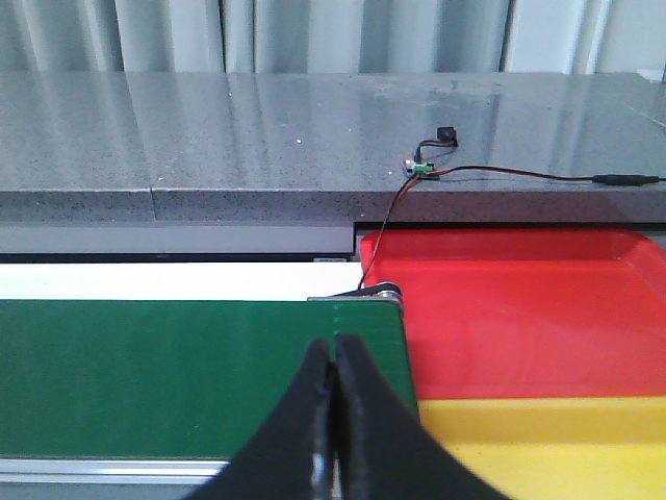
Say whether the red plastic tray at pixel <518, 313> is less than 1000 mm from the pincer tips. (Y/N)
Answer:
Y.
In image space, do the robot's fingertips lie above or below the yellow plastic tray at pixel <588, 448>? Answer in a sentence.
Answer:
In the image, the robot's fingertips are above the yellow plastic tray at pixel <588, 448>.
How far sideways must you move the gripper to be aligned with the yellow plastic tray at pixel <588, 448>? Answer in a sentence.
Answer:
To line the gripper up with the yellow plastic tray at pixel <588, 448>, it needs to move 18.3 cm to the right.
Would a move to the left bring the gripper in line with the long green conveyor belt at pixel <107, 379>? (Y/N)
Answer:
Y.
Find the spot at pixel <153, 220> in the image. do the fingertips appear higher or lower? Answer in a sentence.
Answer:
In the image, the fingertips appear lower than the spot at pixel <153, 220>.
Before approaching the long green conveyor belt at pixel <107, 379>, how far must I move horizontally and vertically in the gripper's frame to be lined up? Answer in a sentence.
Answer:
Aligning the claw with the long green conveyor belt at pixel <107, 379> in the gripper frame takes 15.4 cm to the left and 14.0 cm down.
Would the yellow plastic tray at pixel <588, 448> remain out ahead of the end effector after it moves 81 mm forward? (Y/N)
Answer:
Y.
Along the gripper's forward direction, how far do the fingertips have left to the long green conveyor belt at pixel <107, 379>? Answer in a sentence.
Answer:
Measured along the approach axis, the fingertips are short of the long green conveyor belt at pixel <107, 379> by 19.2 cm.
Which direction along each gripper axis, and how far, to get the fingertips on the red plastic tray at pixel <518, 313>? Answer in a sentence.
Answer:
The hand-frame displacement from the fingertips to the red plastic tray at pixel <518, 313> is 18.3 cm to the right, 17.9 cm down and 35.8 cm forward.
